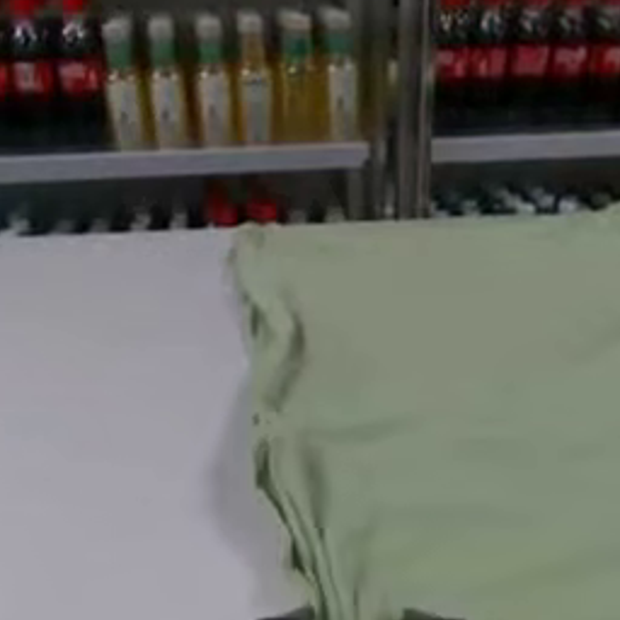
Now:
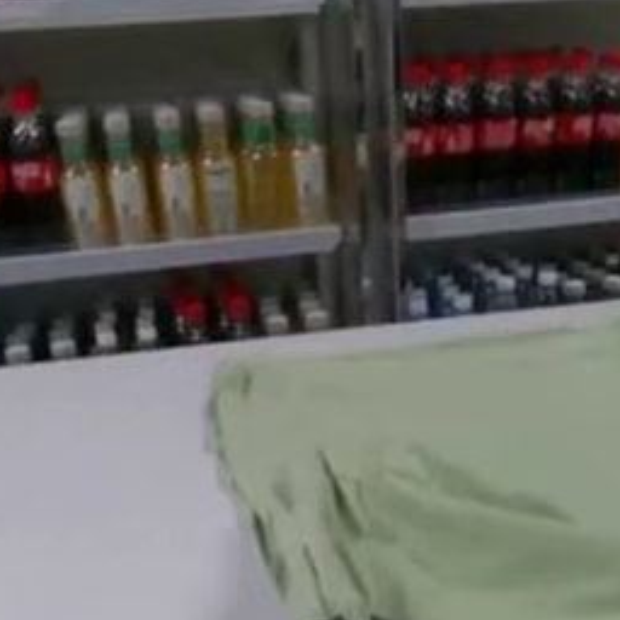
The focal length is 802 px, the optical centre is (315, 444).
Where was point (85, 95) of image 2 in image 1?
[132, 0]
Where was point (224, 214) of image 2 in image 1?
[258, 125]
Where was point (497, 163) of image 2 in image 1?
[527, 90]
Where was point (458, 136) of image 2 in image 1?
[490, 61]
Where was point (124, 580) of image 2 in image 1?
[141, 387]
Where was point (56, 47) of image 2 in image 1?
out of view
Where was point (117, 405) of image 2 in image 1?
[144, 272]
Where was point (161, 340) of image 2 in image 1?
hidden
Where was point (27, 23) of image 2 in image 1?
out of view
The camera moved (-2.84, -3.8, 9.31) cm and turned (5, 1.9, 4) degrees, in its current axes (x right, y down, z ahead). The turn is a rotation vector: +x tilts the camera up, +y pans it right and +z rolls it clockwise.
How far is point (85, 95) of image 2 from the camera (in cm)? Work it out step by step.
In image 1: (132, 0)
Lens distortion: small
Without the rotation = (132, 0) rotated by (-5, -1.9, -4) degrees = (85, 98)
Shift in y = 98 - 95 = 3 px, too small to triangulate
Depth by eye ≈ 148.0 cm
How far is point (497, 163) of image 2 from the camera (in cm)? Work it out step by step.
In image 1: (527, 90)
Lens distortion: small
Without the rotation = (527, 90) rotated by (-5, -1.9, -4) degrees = (470, 161)
Shift in x = 470 - 497 = -27 px
Pixels from centre = 470 - 315 = 155 px
Depth = (focal length × move right - pixels from centre × move ahead) / shift = (802 × (-2.84) - 155 × 9.31) / (-27) = (-2277.68 - 1443.05) / (-27) = -3720.73 / (-27) = 137.8 cm
